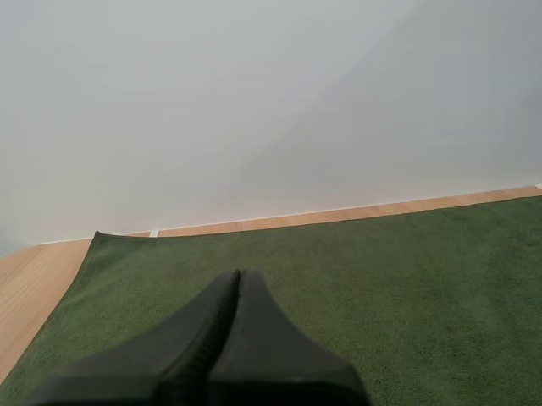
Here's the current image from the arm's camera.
> distance from camera to pixel 236,99?
42.3 cm
> distance from camera to pixel 356,232?
44.2 cm
> distance from camera to pixel 493,62?
43.5 cm
